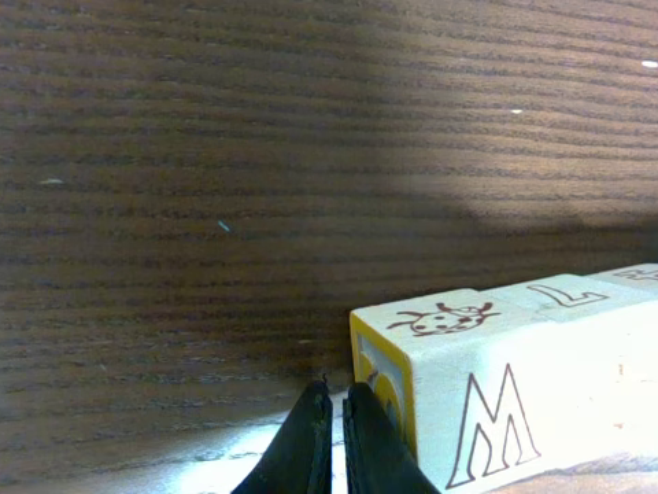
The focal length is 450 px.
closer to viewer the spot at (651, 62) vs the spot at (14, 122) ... spot at (14, 122)
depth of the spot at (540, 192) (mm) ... 112
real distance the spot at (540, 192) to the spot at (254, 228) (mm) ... 73
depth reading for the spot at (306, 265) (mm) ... 98
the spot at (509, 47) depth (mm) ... 104
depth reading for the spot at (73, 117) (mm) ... 82
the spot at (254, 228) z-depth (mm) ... 93
